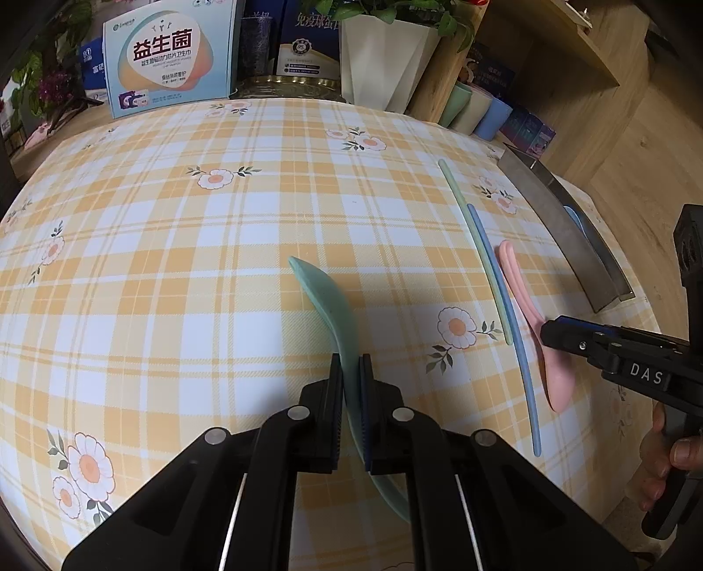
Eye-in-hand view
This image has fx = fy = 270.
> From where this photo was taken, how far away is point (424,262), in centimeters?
18.7
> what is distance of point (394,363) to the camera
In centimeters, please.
14.1
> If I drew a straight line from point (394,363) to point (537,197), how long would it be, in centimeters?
31.6
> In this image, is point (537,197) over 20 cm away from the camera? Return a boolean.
true
